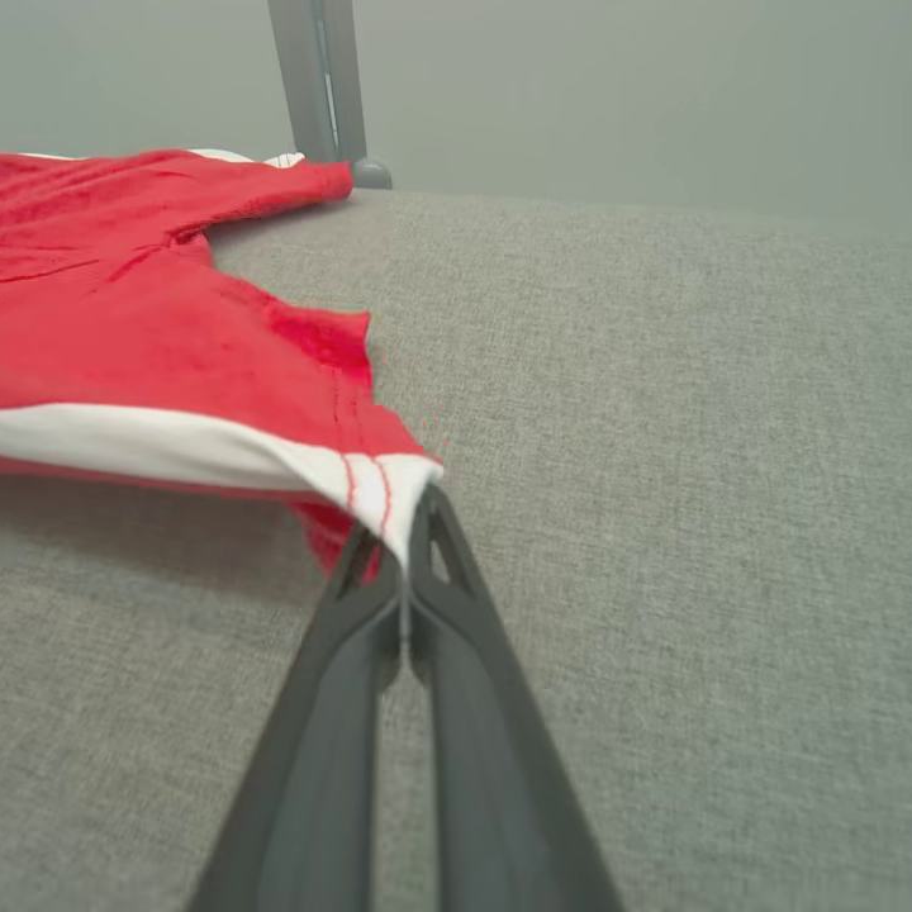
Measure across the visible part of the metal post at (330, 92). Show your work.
Real span: about 7.4 cm
Endpoints: (286, 103), (360, 86)
Apparent span = sqrt((360 - 286)^2 + (103 - 86)^2) = 76 px
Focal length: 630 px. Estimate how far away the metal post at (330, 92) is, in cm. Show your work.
Depth = focal length * real span / apparent span = 630 * 7.4 / 76 = 61.3 cm
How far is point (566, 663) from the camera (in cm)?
14.7
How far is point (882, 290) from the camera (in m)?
0.242
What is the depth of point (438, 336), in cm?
22.6
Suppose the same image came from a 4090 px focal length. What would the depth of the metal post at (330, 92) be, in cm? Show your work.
Depth = focal length * real span / apparent span = 4090 * 7.4 / 76 = 398.2 cm
